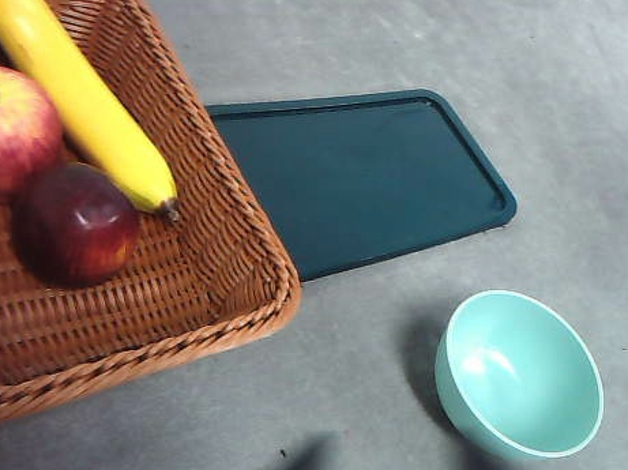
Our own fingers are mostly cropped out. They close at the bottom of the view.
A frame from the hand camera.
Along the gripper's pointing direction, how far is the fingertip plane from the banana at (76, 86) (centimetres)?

Around 29.4cm.

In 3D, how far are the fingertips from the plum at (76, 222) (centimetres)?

Around 26.1cm.

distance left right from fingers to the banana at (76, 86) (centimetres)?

Left: 19.3cm.

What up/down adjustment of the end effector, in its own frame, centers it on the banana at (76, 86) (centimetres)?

Up: 6.0cm.

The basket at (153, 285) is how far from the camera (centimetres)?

Around 38.0cm.

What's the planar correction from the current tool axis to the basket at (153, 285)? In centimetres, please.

Left: 14.8cm, down: 5.4cm.

